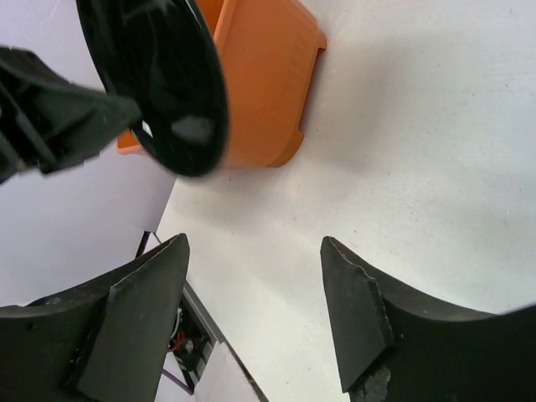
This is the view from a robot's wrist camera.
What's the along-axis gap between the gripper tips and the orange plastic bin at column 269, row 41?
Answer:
about 31.6 cm
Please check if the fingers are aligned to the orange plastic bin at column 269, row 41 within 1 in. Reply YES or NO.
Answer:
NO
